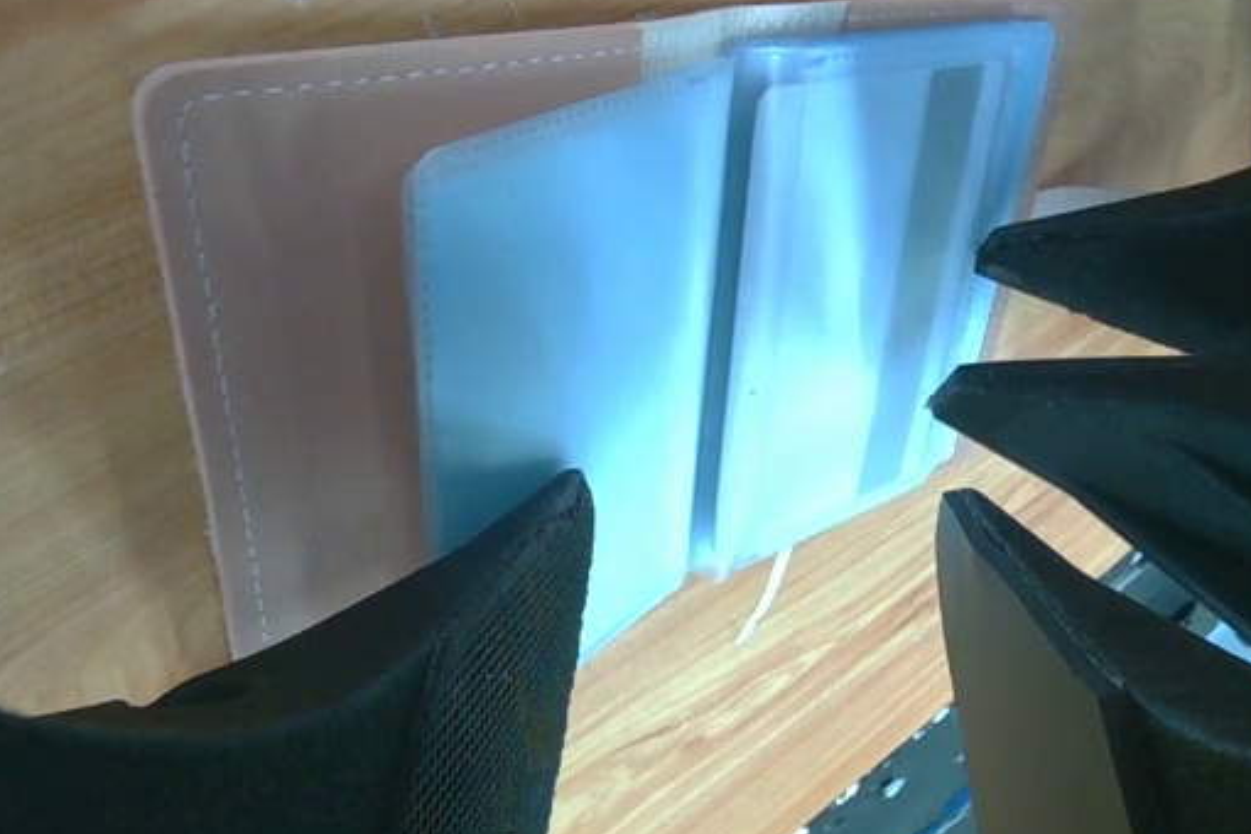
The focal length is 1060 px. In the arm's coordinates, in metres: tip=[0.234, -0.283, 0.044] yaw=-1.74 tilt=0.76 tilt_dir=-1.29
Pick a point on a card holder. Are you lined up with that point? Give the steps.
Card holder: pixel (697, 293)
Going straight down, the gripper lands at: (661, 414)
Offset right in the picture ≈ 0.008 m
Offset up in the picture ≈ 0.018 m
Picture right, in the arm's axes = (cos(yaw), sin(yaw)) = (cos(-1.74), sin(-1.74)) = (-0.168, -0.986)
Picture up, in the arm's axes = (-sin(yaw), cos(yaw)) = (0.986, -0.168)
Move = offset right × picture right + offset up × picture up = 0.008 × (-0.168, -0.986) + 0.018 × (0.986, -0.168) = (0.016, -0.011) m
New position = tip + move = (0.234, -0.283) + (0.016, -0.011) = (0.250, -0.294) m
Distance to move = √(0.016² + (-0.011)²) = 0.019 m
Lined up (within 0.02 m)? 0.019 < 0.02, so yes
